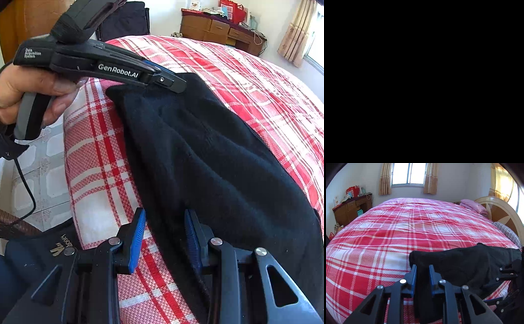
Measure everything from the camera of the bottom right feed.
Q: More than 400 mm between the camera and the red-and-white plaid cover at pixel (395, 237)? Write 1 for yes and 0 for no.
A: 0
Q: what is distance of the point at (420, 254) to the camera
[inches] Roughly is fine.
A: It's about 5 in away.
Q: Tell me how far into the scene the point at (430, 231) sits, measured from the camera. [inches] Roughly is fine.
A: I'd estimate 10 in.
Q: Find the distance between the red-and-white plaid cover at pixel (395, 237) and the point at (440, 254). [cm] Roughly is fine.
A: Roughly 14 cm.
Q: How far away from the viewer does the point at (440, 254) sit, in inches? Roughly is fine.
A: The camera is 6 in from the point at (440, 254).
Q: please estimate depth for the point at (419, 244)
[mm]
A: 198 mm from the camera.
